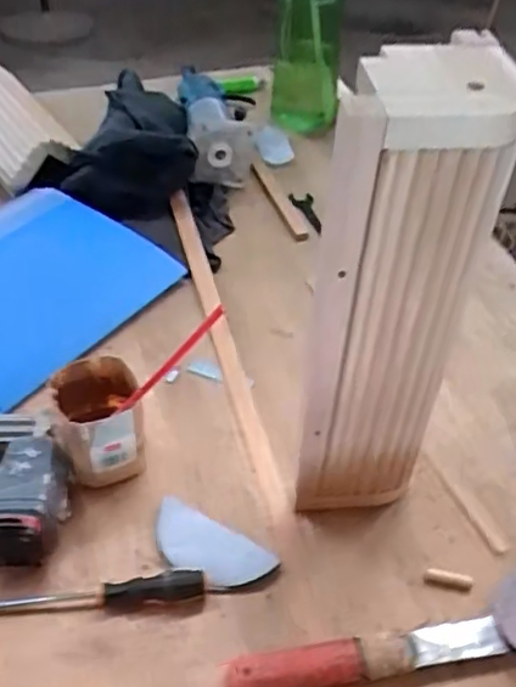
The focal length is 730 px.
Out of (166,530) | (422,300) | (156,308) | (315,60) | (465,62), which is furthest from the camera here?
(315,60)

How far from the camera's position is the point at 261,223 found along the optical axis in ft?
3.223

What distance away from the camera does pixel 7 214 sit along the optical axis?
89.5 cm

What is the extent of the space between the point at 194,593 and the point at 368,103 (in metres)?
0.388

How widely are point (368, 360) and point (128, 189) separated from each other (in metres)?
0.501

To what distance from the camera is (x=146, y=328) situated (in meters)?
0.784

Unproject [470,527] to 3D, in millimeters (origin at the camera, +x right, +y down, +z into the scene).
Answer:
(189, 164, 647)

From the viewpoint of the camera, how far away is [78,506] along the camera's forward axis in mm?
633

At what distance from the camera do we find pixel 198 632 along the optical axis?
0.564m

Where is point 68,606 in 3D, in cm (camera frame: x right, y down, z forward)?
(-15.1, 21.0, 57.0)

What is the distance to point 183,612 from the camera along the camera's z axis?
0.574m

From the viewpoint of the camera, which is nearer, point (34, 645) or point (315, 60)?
point (34, 645)

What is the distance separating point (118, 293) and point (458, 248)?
49.1cm

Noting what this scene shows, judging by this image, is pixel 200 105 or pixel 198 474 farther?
pixel 200 105

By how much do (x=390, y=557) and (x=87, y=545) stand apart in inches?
10.23

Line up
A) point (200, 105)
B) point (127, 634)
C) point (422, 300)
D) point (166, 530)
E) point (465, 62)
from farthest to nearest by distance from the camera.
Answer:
1. point (200, 105)
2. point (166, 530)
3. point (127, 634)
4. point (422, 300)
5. point (465, 62)

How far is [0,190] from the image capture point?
0.949m

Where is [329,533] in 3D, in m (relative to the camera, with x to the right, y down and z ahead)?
(0.063, 0.169, 0.641)

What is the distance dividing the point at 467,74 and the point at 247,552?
0.395 metres

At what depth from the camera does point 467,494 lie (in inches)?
26.44

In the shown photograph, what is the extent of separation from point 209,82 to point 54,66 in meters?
1.657

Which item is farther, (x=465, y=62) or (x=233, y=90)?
(x=233, y=90)

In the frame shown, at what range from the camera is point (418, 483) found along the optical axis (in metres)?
0.671
